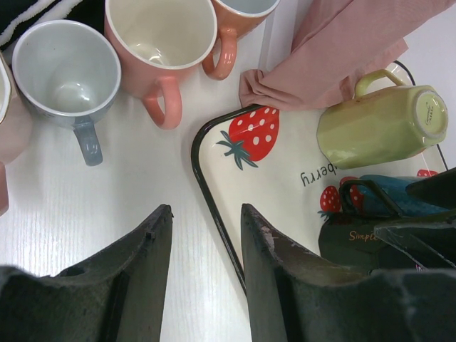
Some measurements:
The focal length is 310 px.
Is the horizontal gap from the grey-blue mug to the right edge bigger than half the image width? yes
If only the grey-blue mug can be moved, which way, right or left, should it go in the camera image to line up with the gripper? right
